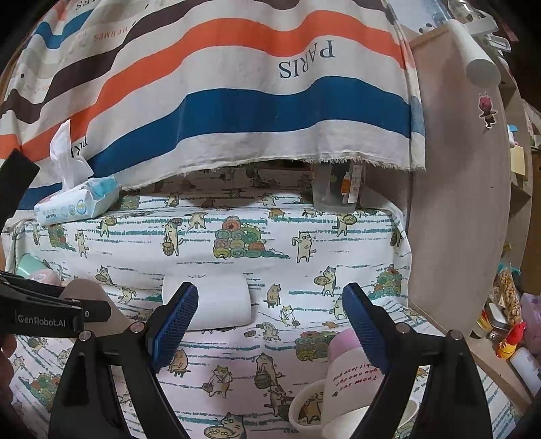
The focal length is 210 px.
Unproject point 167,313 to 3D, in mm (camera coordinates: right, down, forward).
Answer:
(-46, 38, 80)

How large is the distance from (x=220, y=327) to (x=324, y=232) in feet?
0.68

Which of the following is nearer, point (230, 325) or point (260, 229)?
point (230, 325)

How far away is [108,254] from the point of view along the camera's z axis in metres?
0.27

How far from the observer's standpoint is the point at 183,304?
9.2cm

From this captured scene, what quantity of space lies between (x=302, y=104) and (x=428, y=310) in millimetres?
405

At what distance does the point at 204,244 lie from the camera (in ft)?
0.94

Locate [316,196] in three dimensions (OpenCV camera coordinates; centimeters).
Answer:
(7.4, -5.1, 32.5)

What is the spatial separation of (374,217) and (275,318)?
0.24m

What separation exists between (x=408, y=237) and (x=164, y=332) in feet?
1.30

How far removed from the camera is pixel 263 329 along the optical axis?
26.5cm

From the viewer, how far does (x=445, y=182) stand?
234 millimetres

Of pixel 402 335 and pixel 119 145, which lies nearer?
pixel 402 335

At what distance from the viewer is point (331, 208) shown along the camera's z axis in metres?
0.31

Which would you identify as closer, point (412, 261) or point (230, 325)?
point (230, 325)

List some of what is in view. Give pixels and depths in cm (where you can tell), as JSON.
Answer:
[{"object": "white-and-pink printed mug", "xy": [342, 381], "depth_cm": 12.0}, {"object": "wooden panel", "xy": [456, 220]}, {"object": "striped towel", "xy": [236, 84], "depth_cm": 23.4}]

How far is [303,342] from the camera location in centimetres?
24.4

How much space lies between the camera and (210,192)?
15.60 inches
